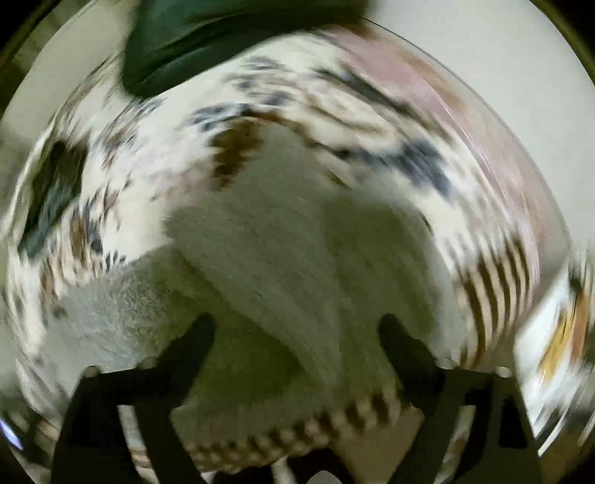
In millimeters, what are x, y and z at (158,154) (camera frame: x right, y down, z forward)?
(-134, -95, 181)

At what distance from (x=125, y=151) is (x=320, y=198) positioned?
233 mm

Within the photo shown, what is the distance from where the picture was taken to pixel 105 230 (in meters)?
0.173

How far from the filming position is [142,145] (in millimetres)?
189

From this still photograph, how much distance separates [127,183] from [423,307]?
274 millimetres

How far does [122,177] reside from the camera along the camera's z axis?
0.602 ft

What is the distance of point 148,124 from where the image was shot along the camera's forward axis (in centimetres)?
19.7

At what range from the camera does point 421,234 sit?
0.129 meters

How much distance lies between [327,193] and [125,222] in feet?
0.591

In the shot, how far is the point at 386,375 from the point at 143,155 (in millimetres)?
283

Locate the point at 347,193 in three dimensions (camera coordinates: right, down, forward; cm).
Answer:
(3.2, -3.7, 14.2)

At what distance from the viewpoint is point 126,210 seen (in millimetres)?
173

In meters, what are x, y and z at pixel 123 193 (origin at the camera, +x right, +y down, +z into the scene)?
(-0.173, -0.059, 0.178)

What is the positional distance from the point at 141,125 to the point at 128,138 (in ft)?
0.071

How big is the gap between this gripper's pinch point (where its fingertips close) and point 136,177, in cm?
20.1

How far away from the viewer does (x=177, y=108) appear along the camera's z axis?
0.638 feet

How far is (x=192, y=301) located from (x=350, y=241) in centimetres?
11.0

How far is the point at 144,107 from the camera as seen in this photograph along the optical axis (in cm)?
21.0

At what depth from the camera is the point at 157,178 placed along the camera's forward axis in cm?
17.4
